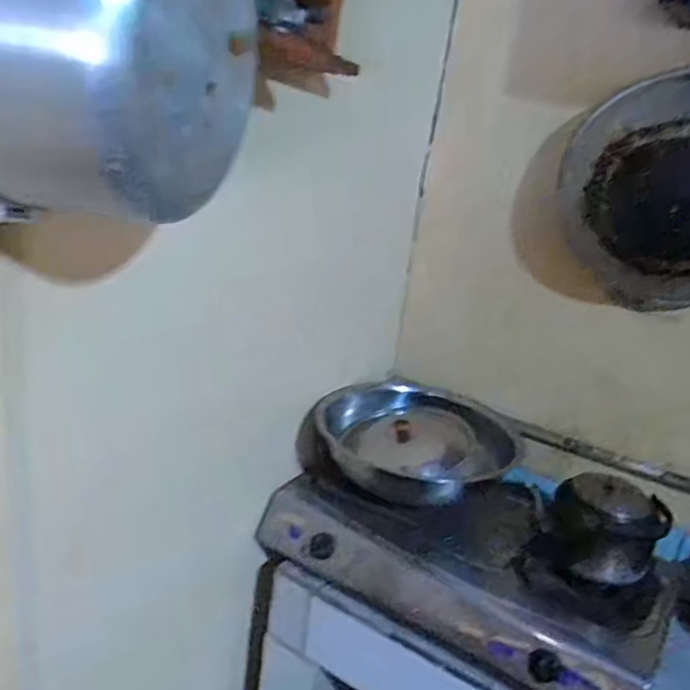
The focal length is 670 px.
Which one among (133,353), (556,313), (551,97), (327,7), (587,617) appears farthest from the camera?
(556,313)

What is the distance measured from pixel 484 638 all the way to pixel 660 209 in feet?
2.50

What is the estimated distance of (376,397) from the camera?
1.43 meters

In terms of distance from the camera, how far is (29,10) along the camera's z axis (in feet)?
1.50

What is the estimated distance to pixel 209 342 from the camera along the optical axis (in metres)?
1.45

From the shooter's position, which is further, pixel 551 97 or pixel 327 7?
pixel 551 97

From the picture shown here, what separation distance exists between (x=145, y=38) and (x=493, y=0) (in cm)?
101.7

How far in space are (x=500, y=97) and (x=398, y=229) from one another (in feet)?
1.11

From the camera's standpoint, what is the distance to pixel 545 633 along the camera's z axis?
1063 mm

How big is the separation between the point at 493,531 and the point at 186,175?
0.85m

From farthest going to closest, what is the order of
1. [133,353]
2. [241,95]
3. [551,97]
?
[133,353] > [551,97] > [241,95]

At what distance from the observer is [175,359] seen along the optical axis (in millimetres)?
1428

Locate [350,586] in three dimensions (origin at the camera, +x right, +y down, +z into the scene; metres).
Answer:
(0.010, 0.429, 1.198)

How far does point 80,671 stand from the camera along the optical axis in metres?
1.38

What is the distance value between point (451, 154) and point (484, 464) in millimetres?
680

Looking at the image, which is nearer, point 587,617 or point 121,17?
point 121,17

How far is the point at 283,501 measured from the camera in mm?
1303

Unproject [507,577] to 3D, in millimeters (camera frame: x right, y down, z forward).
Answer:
(269, 384, 1113)

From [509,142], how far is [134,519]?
1.10 meters

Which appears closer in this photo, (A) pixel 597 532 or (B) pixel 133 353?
(A) pixel 597 532

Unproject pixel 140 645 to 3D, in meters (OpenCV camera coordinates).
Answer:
(-0.434, 0.639, 1.434)

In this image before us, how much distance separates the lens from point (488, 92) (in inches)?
53.06

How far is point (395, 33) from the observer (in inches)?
56.28
